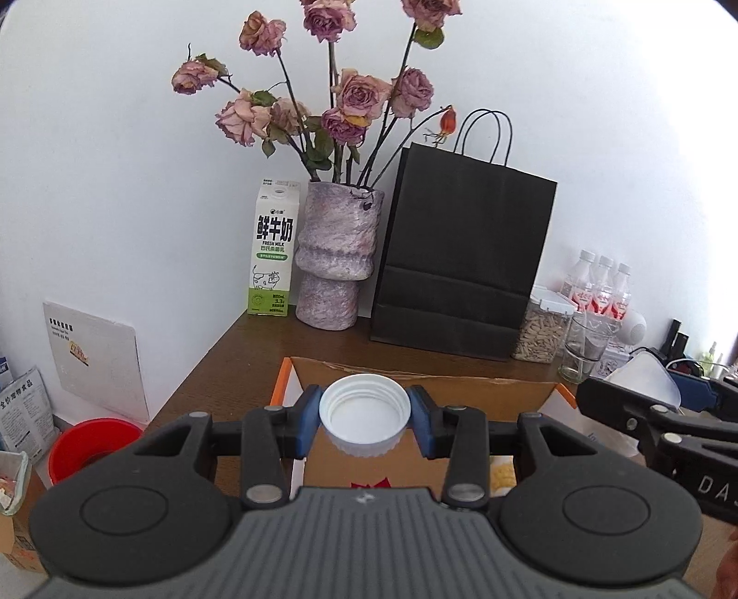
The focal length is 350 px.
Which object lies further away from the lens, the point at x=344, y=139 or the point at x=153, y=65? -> point at x=153, y=65
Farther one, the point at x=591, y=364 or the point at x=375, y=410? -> point at x=591, y=364
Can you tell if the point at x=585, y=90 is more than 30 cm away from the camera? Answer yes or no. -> Yes.
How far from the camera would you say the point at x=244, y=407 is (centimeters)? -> 36.2
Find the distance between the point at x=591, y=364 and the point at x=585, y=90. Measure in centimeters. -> 57.2
